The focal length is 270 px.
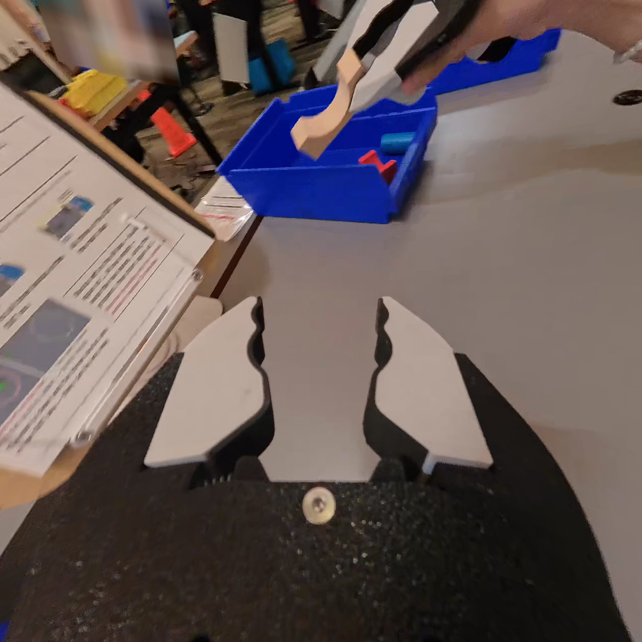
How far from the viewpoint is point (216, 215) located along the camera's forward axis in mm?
574

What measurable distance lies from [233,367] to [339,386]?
0.233 meters

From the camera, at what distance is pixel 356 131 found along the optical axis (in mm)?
490

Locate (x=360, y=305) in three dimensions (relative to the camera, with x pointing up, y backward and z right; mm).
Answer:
(20, -347, 51)

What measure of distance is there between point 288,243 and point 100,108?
164.3cm

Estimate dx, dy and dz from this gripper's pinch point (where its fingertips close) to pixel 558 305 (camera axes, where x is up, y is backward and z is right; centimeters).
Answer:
(0.5, -12.5, 23.7)

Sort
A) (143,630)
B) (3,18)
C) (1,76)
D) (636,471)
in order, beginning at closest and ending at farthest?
1. (143,630)
2. (636,471)
3. (1,76)
4. (3,18)

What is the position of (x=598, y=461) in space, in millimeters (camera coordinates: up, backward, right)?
(-107, -205, 212)

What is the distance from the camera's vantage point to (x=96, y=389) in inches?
10.39

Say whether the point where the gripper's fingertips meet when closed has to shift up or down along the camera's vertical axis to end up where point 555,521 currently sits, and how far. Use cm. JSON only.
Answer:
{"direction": "down", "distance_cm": 4.8}

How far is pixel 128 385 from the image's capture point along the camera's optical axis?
0.273m

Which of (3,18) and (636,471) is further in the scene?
(3,18)

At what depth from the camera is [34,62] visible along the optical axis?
164.6cm

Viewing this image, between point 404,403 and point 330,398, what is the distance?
23.6 cm

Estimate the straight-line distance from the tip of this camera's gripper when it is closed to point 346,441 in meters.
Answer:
0.187

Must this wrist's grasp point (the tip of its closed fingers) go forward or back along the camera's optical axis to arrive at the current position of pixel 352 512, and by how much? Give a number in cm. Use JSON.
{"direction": "back", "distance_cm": 9.5}

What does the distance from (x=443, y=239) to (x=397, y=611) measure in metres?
0.380

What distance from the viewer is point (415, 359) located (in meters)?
0.087

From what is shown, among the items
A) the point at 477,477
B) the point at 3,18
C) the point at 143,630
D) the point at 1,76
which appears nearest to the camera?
the point at 143,630

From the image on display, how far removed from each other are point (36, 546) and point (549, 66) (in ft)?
3.385

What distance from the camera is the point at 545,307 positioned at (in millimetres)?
271

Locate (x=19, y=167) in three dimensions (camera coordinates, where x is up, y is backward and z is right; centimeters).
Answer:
(13.9, -24.5, -27.4)

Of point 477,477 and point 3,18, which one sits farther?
point 3,18

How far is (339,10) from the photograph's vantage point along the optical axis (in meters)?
2.971

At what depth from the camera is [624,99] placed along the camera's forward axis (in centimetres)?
36.2

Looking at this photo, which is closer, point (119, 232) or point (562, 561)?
point (562, 561)

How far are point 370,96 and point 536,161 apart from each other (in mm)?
273
